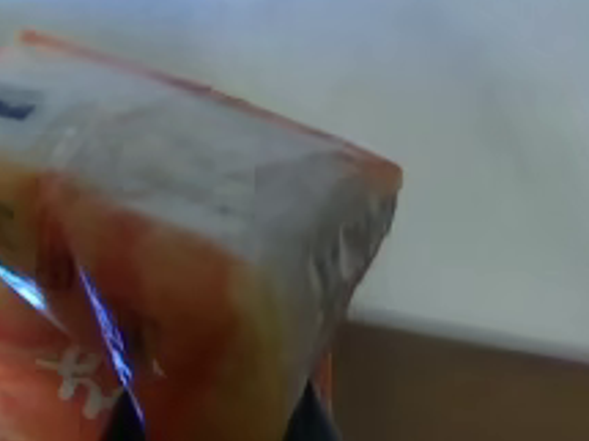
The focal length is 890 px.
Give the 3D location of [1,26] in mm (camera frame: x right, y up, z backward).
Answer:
(-84, 55, -244)

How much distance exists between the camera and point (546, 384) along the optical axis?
0.397 m

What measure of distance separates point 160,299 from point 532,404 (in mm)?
337

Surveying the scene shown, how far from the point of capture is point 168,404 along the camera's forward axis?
80 millimetres

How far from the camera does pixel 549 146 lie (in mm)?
293

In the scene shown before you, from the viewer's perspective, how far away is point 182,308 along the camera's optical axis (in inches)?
3.04

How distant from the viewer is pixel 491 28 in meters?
0.253

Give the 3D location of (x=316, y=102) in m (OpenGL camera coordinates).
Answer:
(0.006, 0.036, -0.272)

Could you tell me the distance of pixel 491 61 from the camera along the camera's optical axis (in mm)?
263

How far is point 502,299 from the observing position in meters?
0.363

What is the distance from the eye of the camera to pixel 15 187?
8.6 cm

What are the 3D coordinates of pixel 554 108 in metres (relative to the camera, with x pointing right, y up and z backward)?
(0.079, 0.035, -0.279)

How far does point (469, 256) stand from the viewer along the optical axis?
340mm
